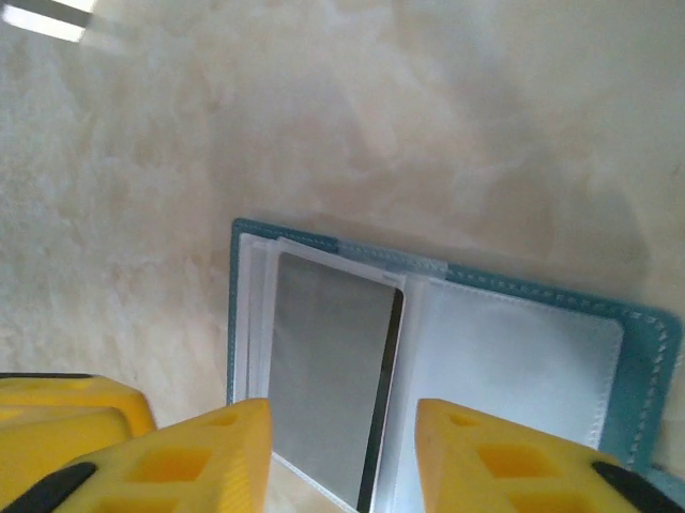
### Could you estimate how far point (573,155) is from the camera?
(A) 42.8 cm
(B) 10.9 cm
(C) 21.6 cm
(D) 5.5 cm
(B)

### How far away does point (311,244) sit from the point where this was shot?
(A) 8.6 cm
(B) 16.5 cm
(B)

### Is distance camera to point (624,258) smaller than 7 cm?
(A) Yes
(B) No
(B)

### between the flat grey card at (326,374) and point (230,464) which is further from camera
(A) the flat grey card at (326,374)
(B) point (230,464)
(A)

